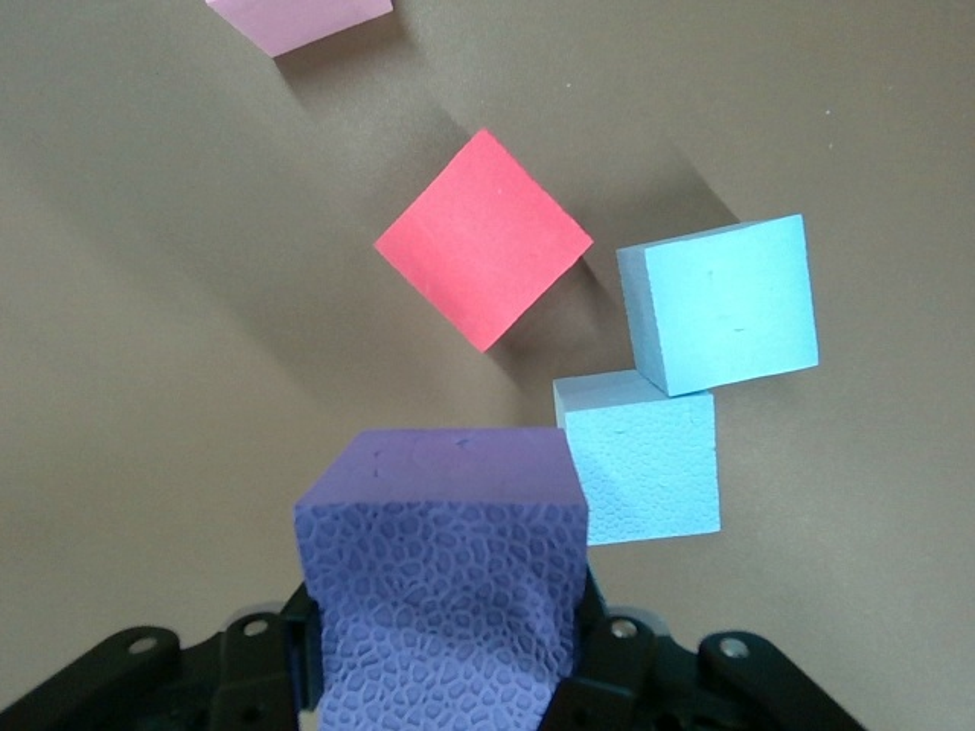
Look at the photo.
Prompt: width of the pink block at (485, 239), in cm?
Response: 6.0 centimetres wide.

